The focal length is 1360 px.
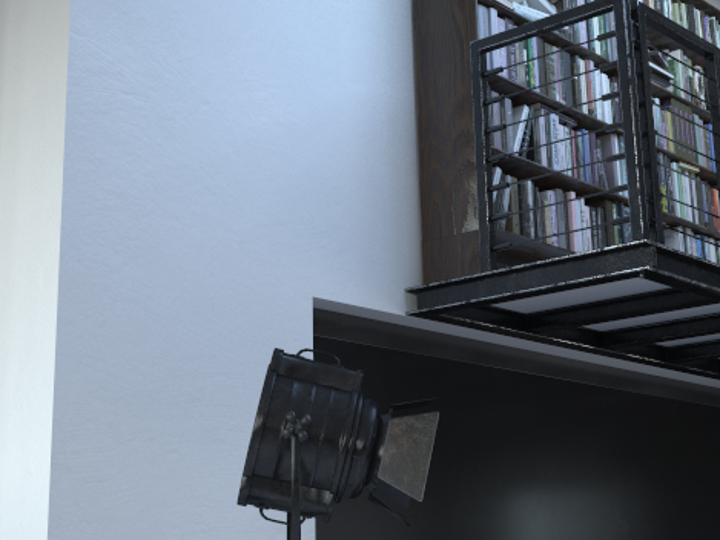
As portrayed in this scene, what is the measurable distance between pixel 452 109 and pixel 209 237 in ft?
3.87

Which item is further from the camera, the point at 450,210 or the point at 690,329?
the point at 690,329

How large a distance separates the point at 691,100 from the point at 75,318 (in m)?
3.40

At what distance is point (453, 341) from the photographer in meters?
5.05

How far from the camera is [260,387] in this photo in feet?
13.4

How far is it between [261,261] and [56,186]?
76 cm

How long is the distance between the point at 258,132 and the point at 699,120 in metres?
2.58

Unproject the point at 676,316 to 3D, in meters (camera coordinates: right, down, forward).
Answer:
(1.22, 0.18, 5.23)

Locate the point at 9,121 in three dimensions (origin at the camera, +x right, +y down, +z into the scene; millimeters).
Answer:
(-998, -423, 3883)

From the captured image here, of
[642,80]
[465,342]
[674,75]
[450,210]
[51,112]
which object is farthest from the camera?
[674,75]

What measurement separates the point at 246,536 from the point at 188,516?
0.75 feet

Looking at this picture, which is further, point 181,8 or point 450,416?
point 450,416

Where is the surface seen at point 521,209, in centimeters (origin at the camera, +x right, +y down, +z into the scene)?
(58, -22, 486)

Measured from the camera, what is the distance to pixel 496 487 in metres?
5.11

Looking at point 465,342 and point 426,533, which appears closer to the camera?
point 426,533

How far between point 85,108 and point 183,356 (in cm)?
75

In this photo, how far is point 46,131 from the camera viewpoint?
12.3 ft

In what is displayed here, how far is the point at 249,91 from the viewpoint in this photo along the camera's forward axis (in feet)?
14.0

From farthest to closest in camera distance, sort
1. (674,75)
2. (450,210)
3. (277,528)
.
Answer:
(674,75) > (450,210) > (277,528)

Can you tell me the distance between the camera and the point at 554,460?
17.8 feet

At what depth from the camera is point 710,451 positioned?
6426mm

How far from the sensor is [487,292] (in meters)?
4.50

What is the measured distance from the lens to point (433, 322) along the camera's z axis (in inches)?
190
